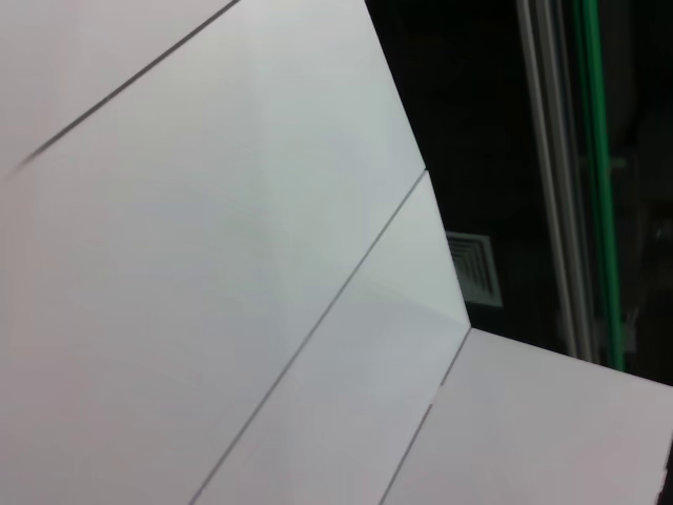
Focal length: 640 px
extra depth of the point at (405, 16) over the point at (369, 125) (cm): 176
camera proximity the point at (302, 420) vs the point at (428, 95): point at (302, 420)
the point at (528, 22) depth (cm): 233
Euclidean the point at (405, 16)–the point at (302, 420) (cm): 223
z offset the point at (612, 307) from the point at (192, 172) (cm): 235
